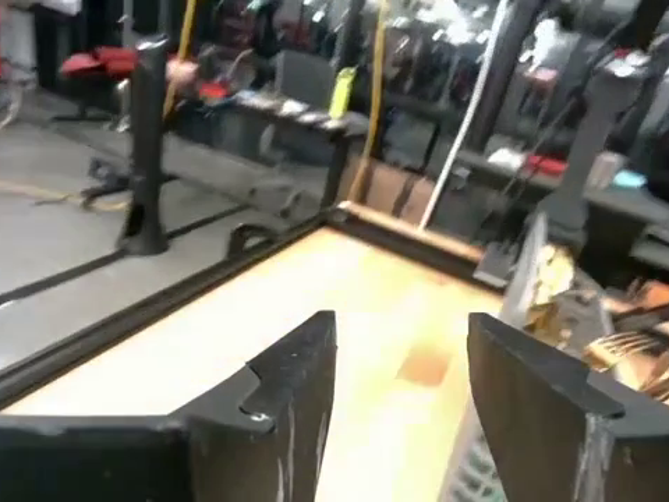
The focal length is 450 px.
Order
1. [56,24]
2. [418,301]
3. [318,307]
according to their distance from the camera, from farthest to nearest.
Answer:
[56,24] → [418,301] → [318,307]

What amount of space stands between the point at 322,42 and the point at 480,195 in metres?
2.969

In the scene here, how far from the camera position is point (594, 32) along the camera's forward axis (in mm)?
1031

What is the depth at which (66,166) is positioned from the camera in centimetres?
305.9

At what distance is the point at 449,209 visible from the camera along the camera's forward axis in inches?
42.89

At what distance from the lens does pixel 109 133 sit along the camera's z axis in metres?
3.840

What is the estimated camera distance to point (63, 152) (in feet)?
10.766

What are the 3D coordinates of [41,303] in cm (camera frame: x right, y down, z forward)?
(-112.3, 20.1, 175.5)

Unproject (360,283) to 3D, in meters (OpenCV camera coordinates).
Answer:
(0.037, 0.047, 0.639)

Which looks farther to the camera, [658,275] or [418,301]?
[658,275]

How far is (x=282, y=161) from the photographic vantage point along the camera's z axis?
3.227 m

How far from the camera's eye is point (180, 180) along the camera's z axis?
331.2 cm

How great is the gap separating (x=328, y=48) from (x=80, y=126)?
2177mm

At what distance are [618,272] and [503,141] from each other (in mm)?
414

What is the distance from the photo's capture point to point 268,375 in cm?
7.1

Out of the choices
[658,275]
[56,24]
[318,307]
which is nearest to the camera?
[318,307]

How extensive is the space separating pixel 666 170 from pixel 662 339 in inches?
111.20

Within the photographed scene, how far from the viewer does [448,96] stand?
3.433m

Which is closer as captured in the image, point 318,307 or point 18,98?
point 318,307

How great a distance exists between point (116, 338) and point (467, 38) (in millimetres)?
3486

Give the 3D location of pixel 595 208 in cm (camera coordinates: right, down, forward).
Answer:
(55.8, -9.1, 93.8)

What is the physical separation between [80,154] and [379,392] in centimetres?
355.3

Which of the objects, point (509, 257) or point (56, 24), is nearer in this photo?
point (509, 257)
